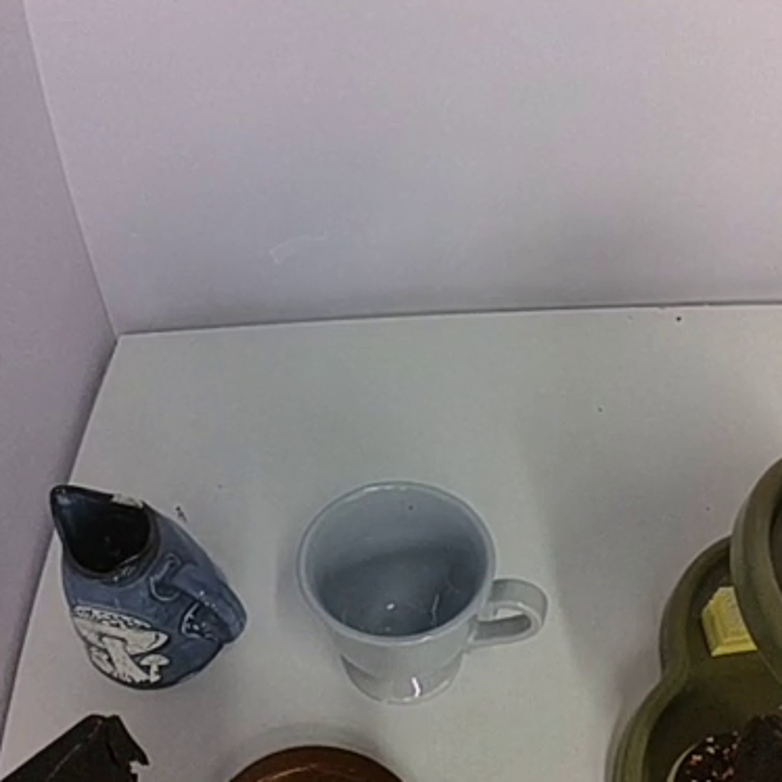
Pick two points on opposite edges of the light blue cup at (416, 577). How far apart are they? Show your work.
Real size ≈ 8.4 cm
Edges: (327, 632), (490, 533)
Size in pixels = sqrt((490 - 327)^2 + (632 - 533)^2) = 191 px
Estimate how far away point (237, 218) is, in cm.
53.1
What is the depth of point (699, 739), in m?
0.316
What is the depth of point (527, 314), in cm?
59.2
